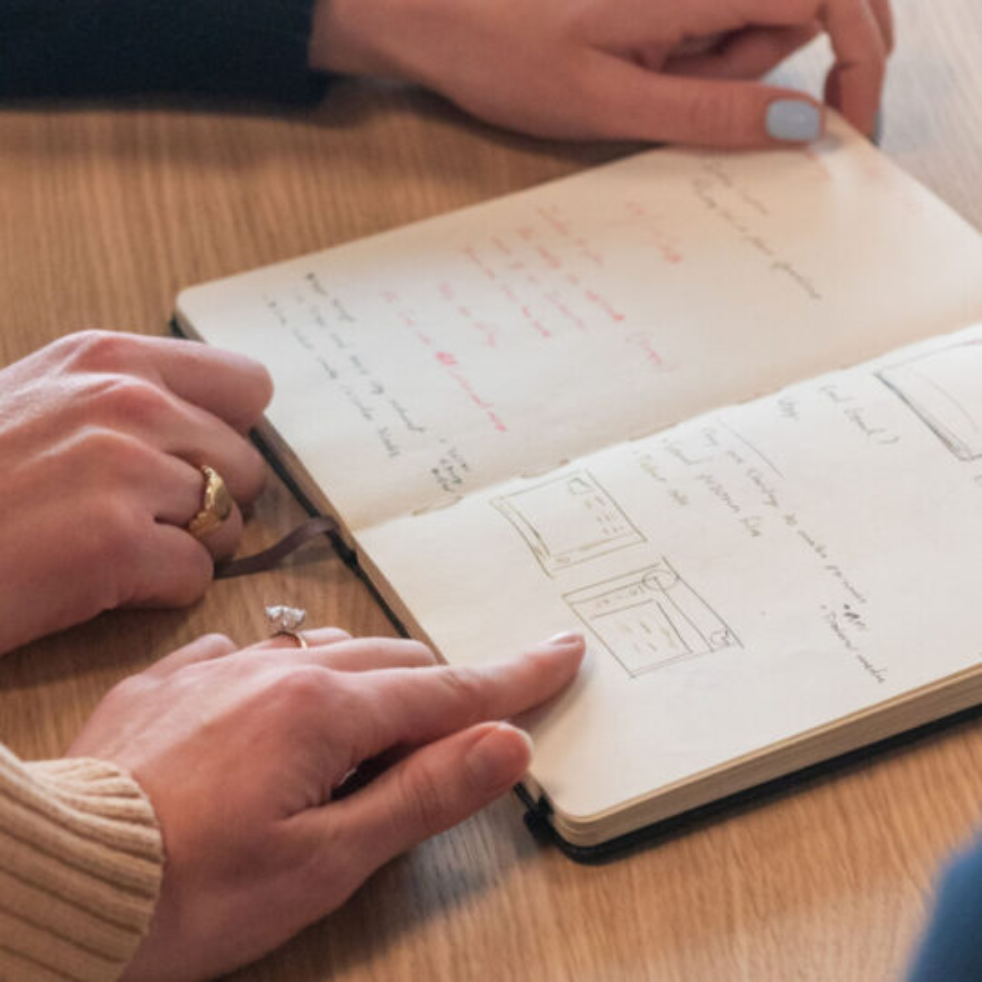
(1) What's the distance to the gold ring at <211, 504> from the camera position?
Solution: about 65.7 centimeters
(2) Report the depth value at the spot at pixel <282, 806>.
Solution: about 56.3 centimeters
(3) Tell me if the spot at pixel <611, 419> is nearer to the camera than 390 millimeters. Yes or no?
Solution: no
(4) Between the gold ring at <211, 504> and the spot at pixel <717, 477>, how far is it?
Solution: about 13.6 centimeters
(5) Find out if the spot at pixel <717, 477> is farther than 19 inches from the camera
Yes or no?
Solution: yes
